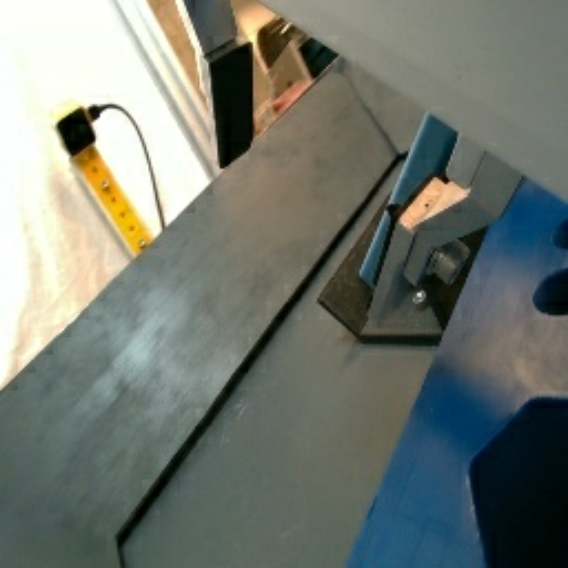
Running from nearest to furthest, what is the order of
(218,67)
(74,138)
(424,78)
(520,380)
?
1. (424,78)
2. (520,380)
3. (218,67)
4. (74,138)

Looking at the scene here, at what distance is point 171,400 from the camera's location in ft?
1.182

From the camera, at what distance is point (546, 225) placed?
5.34 inches

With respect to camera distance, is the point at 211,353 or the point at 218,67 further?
the point at 211,353

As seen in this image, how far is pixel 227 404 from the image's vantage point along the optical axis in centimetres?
35.7

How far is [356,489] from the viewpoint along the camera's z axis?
18.2 centimetres

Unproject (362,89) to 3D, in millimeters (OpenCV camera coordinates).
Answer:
(148, -256, 601)

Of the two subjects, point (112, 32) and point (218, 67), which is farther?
point (112, 32)

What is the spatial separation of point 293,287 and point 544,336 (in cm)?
32.0

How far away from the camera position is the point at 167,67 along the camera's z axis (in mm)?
563

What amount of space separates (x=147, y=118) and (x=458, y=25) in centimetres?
58.8

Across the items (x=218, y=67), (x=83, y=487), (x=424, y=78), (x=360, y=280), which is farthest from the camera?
(x=83, y=487)

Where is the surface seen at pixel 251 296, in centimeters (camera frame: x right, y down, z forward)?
(-3.1, 0.9, 41.6)

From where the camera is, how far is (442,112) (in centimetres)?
6.8

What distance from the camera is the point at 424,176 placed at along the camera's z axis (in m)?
0.201

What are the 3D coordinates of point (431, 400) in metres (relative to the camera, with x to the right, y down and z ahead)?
(0.052, 0.029, 0.117)

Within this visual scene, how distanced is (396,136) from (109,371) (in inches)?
18.08

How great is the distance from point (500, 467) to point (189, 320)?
1.153 ft

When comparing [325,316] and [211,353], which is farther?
[211,353]

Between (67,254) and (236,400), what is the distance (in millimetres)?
319

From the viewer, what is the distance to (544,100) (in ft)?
0.186

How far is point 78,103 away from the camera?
0.461 m

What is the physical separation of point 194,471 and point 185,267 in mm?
200
